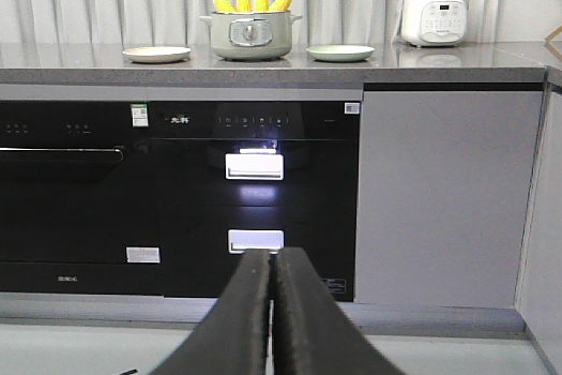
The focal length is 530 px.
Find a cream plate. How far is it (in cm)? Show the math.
Position in the image: (142, 54)
Edge pixels: (123, 54), (188, 54)
Size in pixels = 188 - 123 = 65 px
Real size ≈ 18.8 cm
Distance = focal length × real size / size in pixels = 530 × 18.8 / 65 = 153.3 cm
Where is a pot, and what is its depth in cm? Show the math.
Position in the image: (243, 36)
Edge pixels: (210, 36), (291, 35)
Size in pixels = √((291 - 210)² + (36 - 35)²) = 81 px
Real size ≈ 23.6 cm
Distance = focal length × real size / size in pixels = 530 × 23.6 / 81 = 154.4 cm
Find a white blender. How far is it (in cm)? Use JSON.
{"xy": [436, 0], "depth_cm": 172.0}
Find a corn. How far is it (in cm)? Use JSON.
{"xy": [281, 4], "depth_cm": 157.6}
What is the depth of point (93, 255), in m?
1.62
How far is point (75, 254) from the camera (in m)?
1.62
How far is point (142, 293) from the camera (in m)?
1.66
